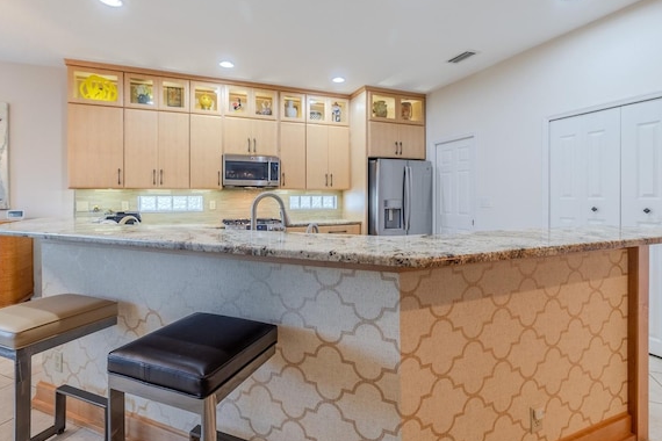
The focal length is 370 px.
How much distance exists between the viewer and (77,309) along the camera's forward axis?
1.49m

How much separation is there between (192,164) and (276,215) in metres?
1.32

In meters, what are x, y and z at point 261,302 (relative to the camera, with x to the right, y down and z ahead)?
(-0.25, 0.30, 1.35)

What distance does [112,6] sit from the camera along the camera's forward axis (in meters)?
2.74

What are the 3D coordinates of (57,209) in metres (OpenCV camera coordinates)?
(-2.99, -0.12, 4.06)

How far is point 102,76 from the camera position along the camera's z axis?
3944mm

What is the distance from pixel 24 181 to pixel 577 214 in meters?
5.44

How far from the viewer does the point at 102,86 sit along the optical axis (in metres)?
3.95

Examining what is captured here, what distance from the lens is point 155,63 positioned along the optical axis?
152 inches

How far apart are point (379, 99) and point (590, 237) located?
12.9 ft

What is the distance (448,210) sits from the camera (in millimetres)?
4729

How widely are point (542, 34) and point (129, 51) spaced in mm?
3784

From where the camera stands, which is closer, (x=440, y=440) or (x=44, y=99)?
(x=440, y=440)

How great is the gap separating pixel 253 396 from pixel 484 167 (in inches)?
141

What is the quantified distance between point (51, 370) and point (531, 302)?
2.30 m

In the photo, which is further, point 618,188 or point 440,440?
point 618,188

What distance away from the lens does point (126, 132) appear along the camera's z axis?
4.01m

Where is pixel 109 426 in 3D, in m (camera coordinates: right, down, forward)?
(-0.68, 0.64, 1.15)

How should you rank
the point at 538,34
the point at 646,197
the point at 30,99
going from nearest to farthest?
the point at 646,197, the point at 538,34, the point at 30,99

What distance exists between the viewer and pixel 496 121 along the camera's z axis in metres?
3.97

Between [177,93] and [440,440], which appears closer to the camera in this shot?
[440,440]

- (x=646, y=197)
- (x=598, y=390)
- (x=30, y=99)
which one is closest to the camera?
(x=598, y=390)

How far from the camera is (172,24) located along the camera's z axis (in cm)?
303
